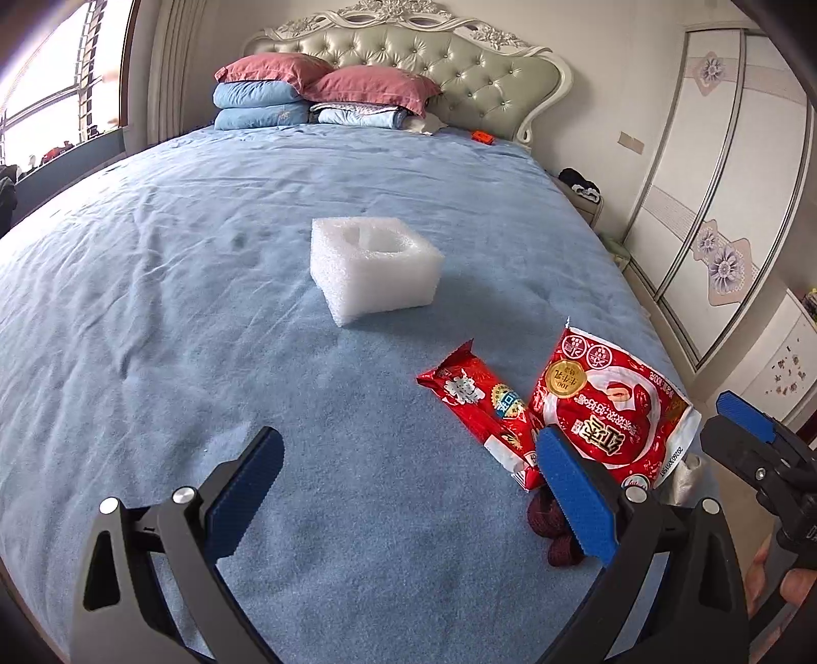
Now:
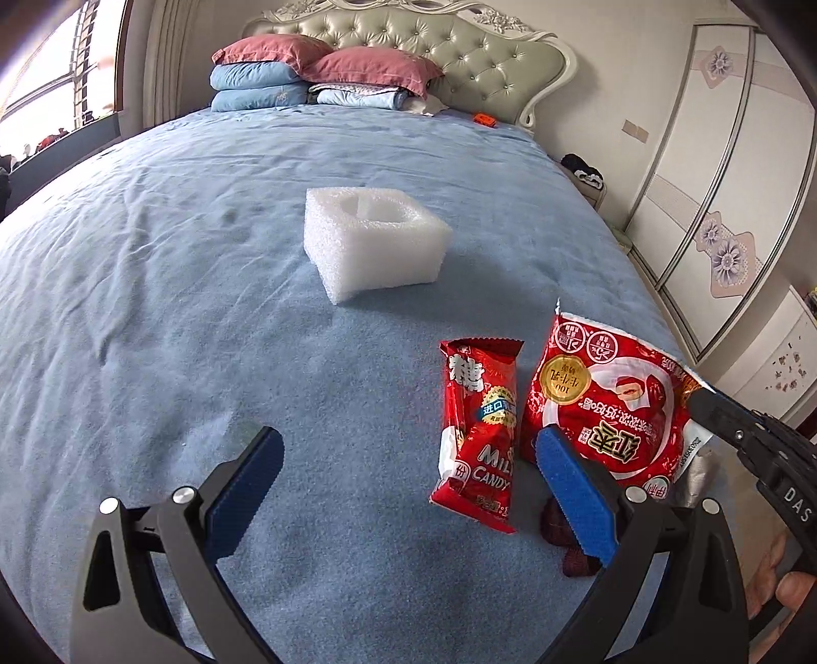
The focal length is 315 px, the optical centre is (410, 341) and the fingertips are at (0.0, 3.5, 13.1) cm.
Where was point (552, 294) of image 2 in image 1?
[541, 312]
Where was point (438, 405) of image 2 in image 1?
[432, 415]
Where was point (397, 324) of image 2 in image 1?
[396, 344]
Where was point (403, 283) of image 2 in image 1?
[401, 306]
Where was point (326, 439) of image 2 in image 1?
[333, 445]
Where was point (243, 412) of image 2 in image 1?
[260, 422]
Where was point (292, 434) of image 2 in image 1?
[303, 441]
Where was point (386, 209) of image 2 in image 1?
[385, 238]
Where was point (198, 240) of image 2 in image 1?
[210, 263]
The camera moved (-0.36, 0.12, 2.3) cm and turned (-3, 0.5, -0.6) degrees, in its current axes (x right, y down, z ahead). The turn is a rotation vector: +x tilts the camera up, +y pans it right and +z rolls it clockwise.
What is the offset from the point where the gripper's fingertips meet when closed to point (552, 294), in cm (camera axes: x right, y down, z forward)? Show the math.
Same point in image 1: (541, 312)
Lens distortion: too large to triangulate
Estimated depth ≈ 26.9 cm
Right of the camera ≈ 13.2 cm
Down from the camera ≈ -4.4 cm
From the fingertips = (right, down, depth) - fingertips = (13.2, -4.4, 26.9) - (0.0, 3.5, 13.1) = (13.2, -7.9, 13.8) cm
Is that point where the fingertips would close? no
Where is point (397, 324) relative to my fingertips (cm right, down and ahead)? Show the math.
Same point in image 1: (396, 344)
Lens distortion: small
Corrected for the turn = (396, 344) rotated by (3, -0.5, 0.6) degrees = (393, 327)
Disparity in x = 393 - 397 = -4 px, too small to triangulate
Estimated depth ≈ 20.1 cm
Right of the camera = (x - centre x) × depth / focal length = (397 - 410) × 20.1 / 315 = -0.8 cm
Down from the camera = (y - centre y) × depth / focal length = (324 - 341) × 20.1 / 315 = -1.1 cm
From the fingertips = (right, down, depth) - fingertips = (-0.8, -1.1, 20.1) - (0.0, 3.5, 13.1) = (-0.8, -4.6, 7.0) cm
Is that point where the fingertips would close? no
